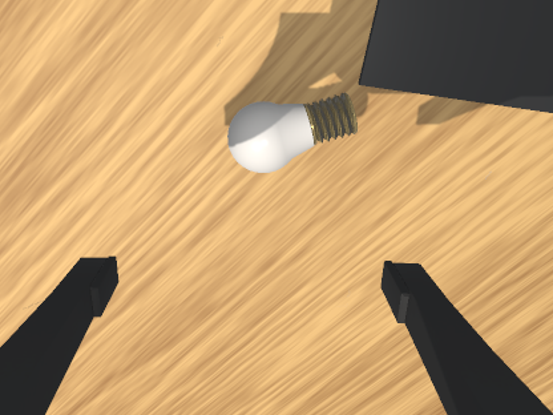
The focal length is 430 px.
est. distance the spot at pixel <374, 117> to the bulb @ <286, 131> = 4.6 centimetres.
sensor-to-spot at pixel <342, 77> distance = 17.2 centimetres.
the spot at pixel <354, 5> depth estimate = 16.1 centimetres.
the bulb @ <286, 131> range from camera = 15.5 centimetres.
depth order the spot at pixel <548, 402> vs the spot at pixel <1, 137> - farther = The spot at pixel <548, 402>.
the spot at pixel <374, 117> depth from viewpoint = 18.1 centimetres.
